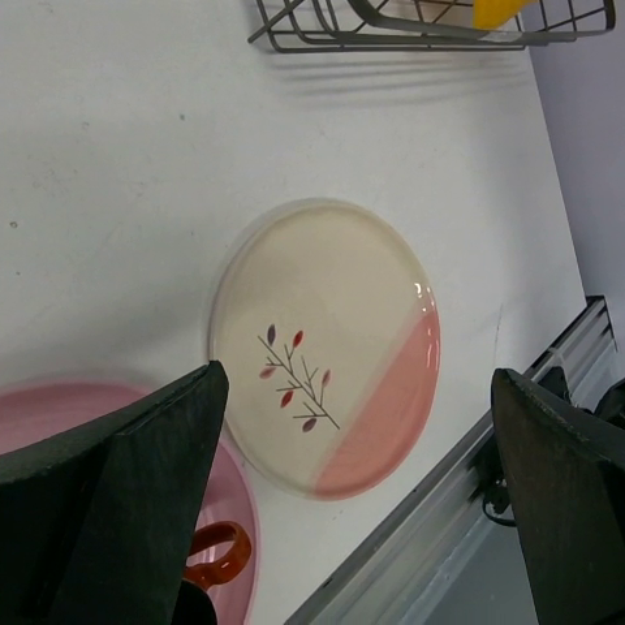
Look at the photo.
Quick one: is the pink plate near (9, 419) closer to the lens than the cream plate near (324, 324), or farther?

closer

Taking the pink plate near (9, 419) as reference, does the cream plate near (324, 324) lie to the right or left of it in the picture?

right

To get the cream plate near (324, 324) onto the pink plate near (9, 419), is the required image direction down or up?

down

